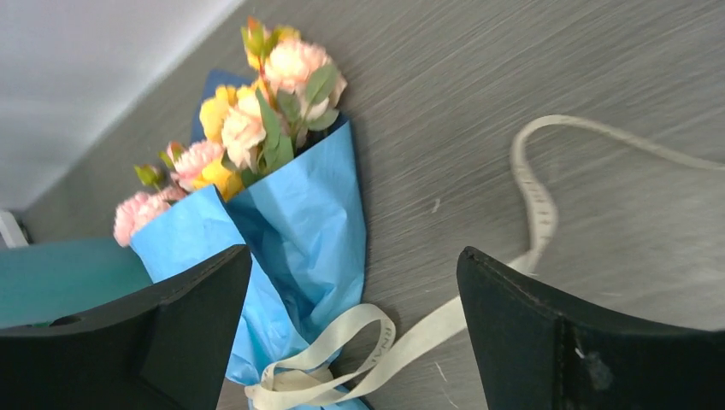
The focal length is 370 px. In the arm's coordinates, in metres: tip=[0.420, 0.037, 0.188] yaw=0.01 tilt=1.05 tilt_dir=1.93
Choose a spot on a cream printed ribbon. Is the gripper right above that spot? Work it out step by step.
Cream printed ribbon: pixel (291, 388)
Spot straight below the gripper: (460, 246)
Offset right in the image ~ -0.130 m
Offset up in the image ~ -0.118 m
Image right, in the arm's axes = (cos(yaw), sin(yaw)) = (cos(0.01), sin(0.01)) = (1.000, 0.010)
Image up, in the arm's axes = (-sin(yaw), cos(yaw)) = (-0.010, 1.000)
Move = offset right * image right + offset up * image up = -0.130 * (1.000, 0.010) + (-0.118) * (-0.010, 1.000) = (-0.129, -0.119) m
New position = tip + move = (0.420, 0.037) + (-0.129, -0.119) = (0.291, -0.082) m
Length of the move = sqrt((-0.129)**2 + (-0.119)**2) = 0.176 m
Lined up (within 0.02 m)? 0.176 >= 0.02, so no
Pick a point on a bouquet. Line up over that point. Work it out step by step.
Bouquet: pixel (255, 188)
Spot straight below the gripper: (460, 246)
Offset right in the image ~ -0.137 m
Offset up in the image ~ 0.046 m
Image right, in the arm's axes = (cos(yaw), sin(yaw)) = (cos(0.01), sin(0.01)) = (1.000, 0.010)
Image up, in the arm's axes = (-sin(yaw), cos(yaw)) = (-0.010, 1.000)
Move = offset right * image right + offset up * image up = -0.137 * (1.000, 0.010) + 0.046 * (-0.010, 1.000) = (-0.137, 0.045) m
New position = tip + move = (0.420, 0.037) + (-0.137, 0.045) = (0.283, 0.082) m
Length of the move = sqrt((-0.137)**2 + 0.045**2) = 0.144 m
Lined up to begin with (within 0.02 m)? 0.144 >= 0.02, so no
